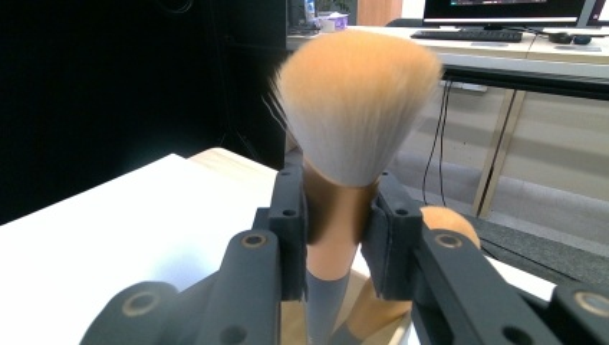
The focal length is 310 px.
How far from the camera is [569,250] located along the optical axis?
1296mm

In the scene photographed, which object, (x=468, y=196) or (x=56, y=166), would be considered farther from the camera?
(x=468, y=196)

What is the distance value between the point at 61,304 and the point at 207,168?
0.295 m

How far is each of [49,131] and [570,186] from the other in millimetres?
1910

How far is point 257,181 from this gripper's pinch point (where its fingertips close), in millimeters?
461

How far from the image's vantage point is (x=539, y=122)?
3.699ft

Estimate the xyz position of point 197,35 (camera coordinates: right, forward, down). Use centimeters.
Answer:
(-48.9, 142.7, -62.7)

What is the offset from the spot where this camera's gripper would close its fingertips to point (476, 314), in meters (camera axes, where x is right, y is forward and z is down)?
(0.019, -0.062, 0.017)

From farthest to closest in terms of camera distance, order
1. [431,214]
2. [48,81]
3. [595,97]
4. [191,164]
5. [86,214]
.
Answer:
[48,81]
[595,97]
[191,164]
[86,214]
[431,214]

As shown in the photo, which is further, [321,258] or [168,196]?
[168,196]

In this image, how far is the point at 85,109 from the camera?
3.796 ft

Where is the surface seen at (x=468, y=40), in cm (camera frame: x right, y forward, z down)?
(68.4, 128.7, -54.3)

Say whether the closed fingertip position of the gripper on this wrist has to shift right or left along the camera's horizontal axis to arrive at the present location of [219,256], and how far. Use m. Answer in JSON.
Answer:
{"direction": "left", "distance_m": 0.113}

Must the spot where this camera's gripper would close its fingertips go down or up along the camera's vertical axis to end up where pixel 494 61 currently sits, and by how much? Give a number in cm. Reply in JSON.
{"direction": "up", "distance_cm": 33.8}

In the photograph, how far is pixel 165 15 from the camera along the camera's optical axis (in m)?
1.288

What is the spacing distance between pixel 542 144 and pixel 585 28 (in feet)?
1.792

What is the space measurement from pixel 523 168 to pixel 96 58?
1.686 metres

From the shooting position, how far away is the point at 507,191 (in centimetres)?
138.2

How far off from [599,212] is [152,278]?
1.587 m

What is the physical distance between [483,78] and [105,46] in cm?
127.9

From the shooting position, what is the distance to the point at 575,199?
4.067 ft

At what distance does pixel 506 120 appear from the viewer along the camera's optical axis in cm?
118.3

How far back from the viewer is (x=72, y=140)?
1.155 meters

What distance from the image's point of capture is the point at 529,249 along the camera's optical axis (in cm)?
131.3

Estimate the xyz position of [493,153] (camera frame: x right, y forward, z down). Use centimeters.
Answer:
(77.0, 126.3, -7.6)

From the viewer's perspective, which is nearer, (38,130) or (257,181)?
(257,181)

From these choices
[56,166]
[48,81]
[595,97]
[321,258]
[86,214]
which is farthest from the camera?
[56,166]
